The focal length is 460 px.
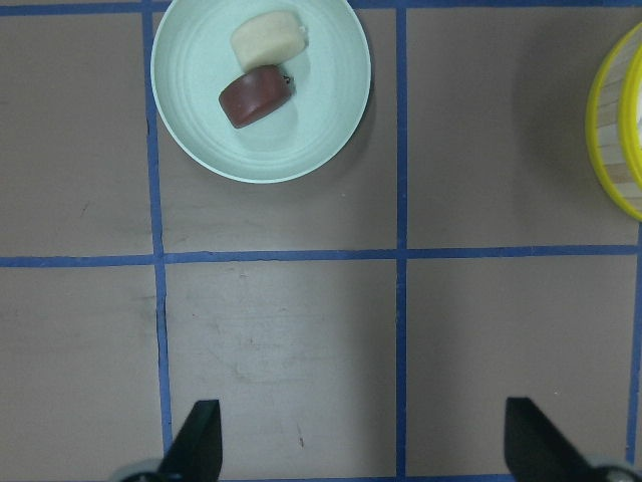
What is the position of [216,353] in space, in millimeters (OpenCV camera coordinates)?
(-111, 115, 471)

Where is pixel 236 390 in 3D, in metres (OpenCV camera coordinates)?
(-0.091, 0.153, 0.474)

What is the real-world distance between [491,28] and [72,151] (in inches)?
16.52

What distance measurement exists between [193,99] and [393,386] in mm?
346

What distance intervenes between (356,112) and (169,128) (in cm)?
17.3

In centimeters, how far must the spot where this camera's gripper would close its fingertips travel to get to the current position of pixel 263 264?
31.2

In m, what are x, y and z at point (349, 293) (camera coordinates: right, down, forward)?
(0.024, 0.054, 0.465)

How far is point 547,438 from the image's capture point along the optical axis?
12.0 centimetres

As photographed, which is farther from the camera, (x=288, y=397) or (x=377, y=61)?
(x=288, y=397)

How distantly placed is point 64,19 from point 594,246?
0.560 m

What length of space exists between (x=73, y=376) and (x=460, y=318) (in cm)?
39.8

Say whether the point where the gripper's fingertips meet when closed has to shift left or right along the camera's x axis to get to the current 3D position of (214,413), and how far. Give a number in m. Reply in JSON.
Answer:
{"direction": "left", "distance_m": 0.045}

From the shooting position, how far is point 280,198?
1.497ft

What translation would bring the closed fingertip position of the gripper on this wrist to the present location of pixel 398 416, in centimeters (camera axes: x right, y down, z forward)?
(6.4, 12.3, 31.8)

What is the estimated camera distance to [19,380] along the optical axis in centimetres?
47.2

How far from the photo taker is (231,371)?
0.472 m

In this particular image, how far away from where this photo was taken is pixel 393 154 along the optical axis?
452 millimetres

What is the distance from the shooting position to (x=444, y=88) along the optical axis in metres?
0.447

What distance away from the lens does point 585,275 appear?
465 millimetres

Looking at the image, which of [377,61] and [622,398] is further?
[622,398]

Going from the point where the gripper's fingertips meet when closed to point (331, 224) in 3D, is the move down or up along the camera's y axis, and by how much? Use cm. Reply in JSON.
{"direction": "up", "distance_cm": 7.4}

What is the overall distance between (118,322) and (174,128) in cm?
20.2

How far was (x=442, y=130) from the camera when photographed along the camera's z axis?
45.0 centimetres

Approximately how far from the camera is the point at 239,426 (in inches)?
18.82
